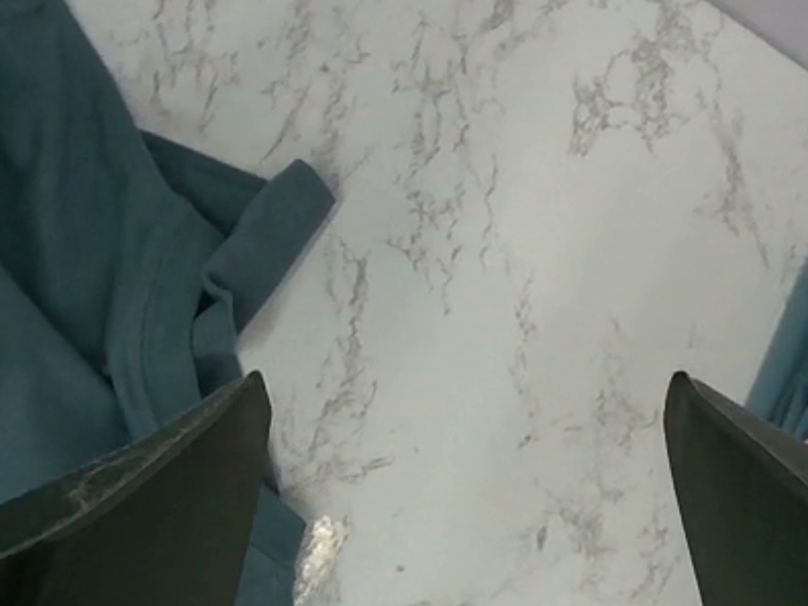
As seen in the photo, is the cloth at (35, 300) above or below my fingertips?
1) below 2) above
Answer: 2)
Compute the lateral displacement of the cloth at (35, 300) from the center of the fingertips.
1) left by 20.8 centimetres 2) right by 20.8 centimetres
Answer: 1)
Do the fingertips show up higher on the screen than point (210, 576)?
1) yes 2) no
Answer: 1)
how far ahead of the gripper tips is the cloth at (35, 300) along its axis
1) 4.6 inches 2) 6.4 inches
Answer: 2)
